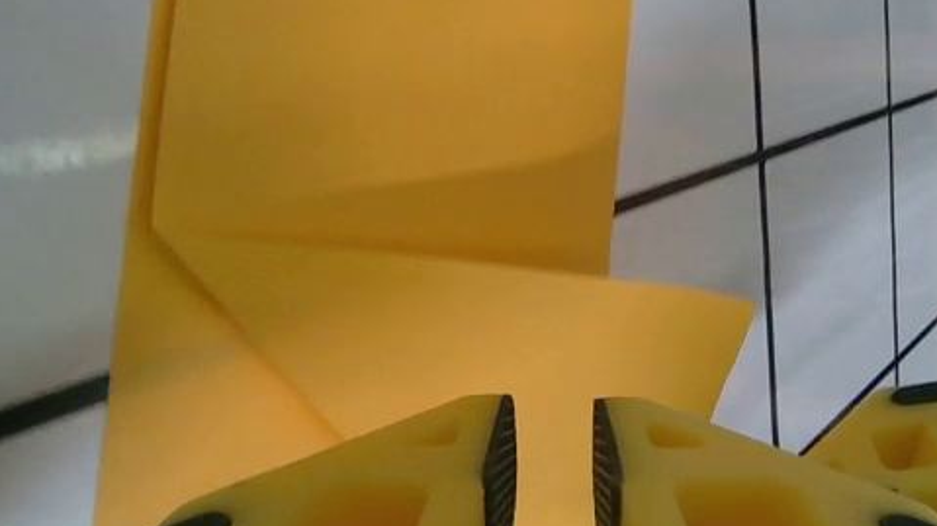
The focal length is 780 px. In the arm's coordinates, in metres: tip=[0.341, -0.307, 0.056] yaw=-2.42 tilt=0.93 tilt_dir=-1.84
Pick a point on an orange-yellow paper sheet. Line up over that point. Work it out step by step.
Orange-yellow paper sheet: pixel (372, 204)
Spot straight below the gripper: (344, 360)
Gap right in the picture ≈ 0.006 m
Gap up in the picture ≈ 0.024 m
Picture right, in the arm's axes = (cos(yaw), sin(yaw)) = (cos(-2.42), sin(-2.42)) = (-0.751, -0.661)
Picture up, in the arm's axes = (-sin(yaw), cos(yaw)) = (0.661, -0.751)
Move = gap right · picture right + gap up · picture up = 0.006 · (-0.751, -0.661) + 0.024 · (0.661, -0.751) = (0.011, -0.022) m
Goal = tip + move = (0.341, -0.307) + (0.011, -0.022) = (0.352, -0.329) m
Distance to move = √(0.011² + (-0.022)²) = 0.025 m
Lined up before the move (within 0.02 m)? 0.025 ≥ 0.02, so no
